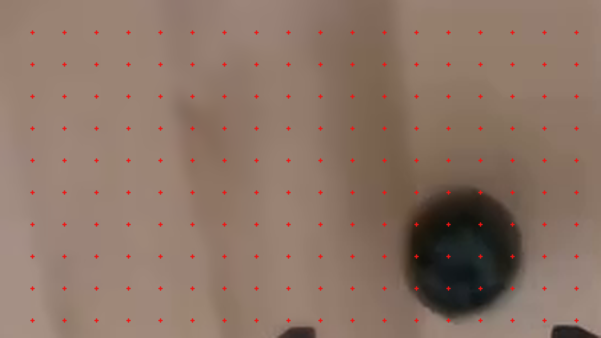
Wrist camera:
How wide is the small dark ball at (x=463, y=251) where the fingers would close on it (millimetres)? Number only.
21

